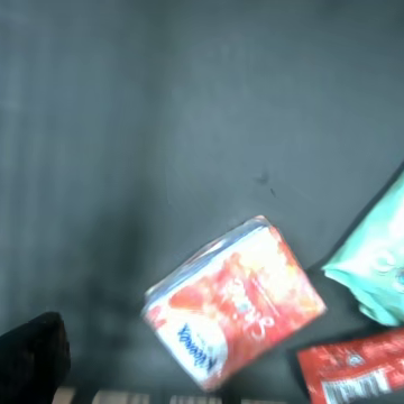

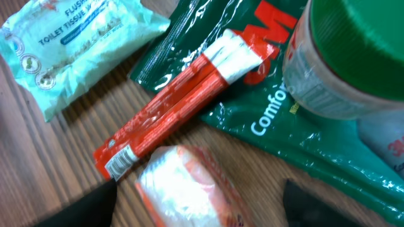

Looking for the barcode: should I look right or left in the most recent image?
Left
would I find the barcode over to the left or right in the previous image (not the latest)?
Right
